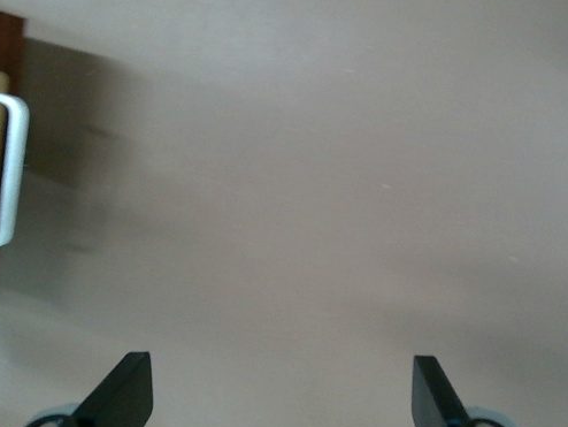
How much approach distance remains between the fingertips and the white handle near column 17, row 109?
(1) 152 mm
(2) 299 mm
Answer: (2) 299 mm
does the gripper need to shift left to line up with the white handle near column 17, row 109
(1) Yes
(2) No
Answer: (1) Yes
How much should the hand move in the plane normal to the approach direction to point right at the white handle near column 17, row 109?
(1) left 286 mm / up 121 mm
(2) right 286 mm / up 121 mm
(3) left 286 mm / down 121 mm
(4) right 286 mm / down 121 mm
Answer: (1) left 286 mm / up 121 mm
